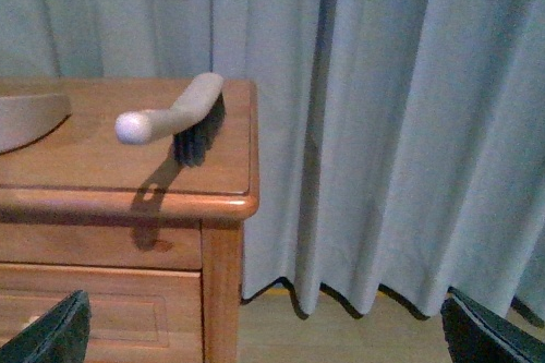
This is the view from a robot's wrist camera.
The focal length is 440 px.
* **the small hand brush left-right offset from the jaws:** 4.0 centimeters left
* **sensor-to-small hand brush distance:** 37.8 centimeters
